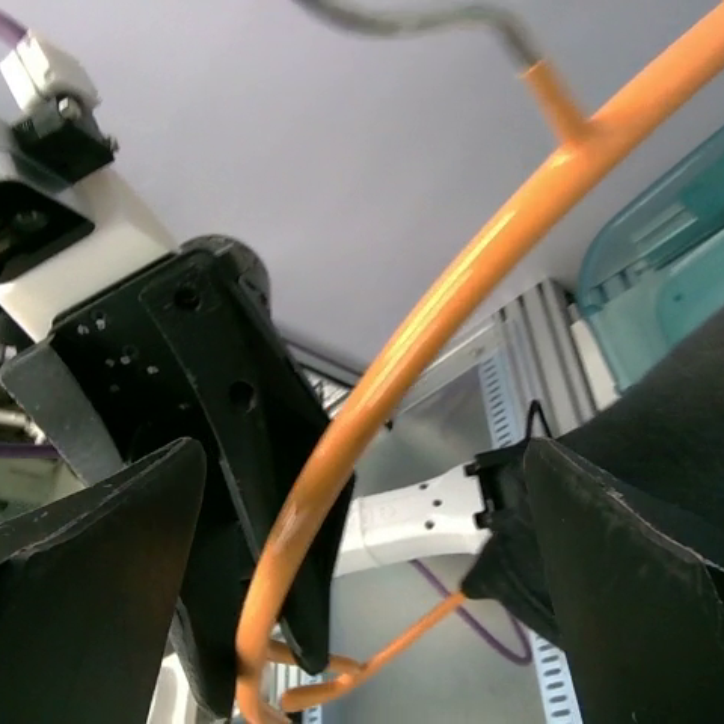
**Question:** Is the orange rod at (592, 165) right of the gripper or left of it?
**Answer:** right

